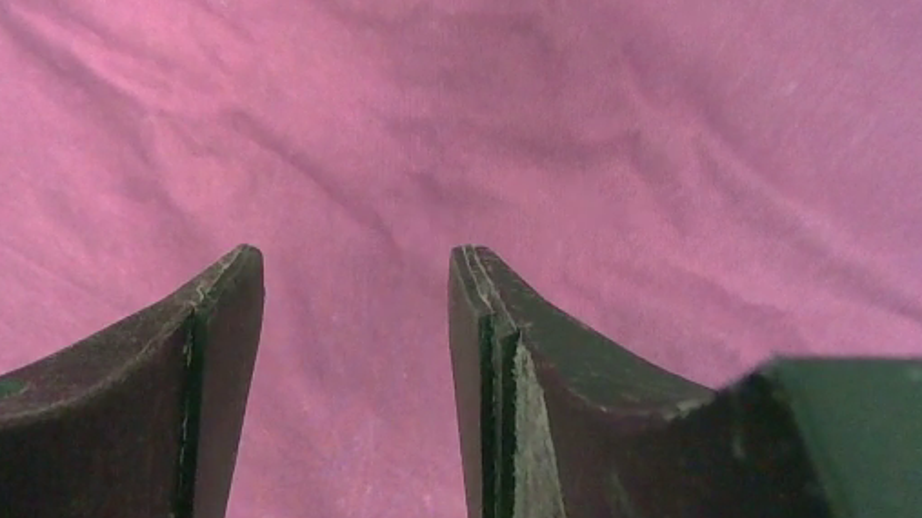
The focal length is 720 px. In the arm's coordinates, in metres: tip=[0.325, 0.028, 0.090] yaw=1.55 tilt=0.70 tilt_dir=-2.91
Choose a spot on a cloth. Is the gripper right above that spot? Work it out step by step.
Cloth: pixel (606, 8)
Spot straight below the gripper: (409, 183)
Gap right in the picture ≈ 0.056 m
Gap up in the picture ≈ 0.054 m
Picture right, in the arm's axes = (cos(yaw), sin(yaw)) = (cos(1.55), sin(1.55)) = (0.021, 1.000)
Picture up, in the arm's axes = (-sin(yaw), cos(yaw)) = (-1.000, 0.021)
Move = gap right · picture right + gap up · picture up = 0.056 · (0.021, 1.000) + 0.054 · (-1.000, 0.021) = (-0.053, 0.057) m
Goal = tip + move = (0.325, 0.028) + (-0.053, 0.057) = (0.272, 0.085) m
Length of the move = √((-0.053)² + 0.057²) = 0.078 m
Lined up (within 0.02 m)? 0.078 ≥ 0.02, so no
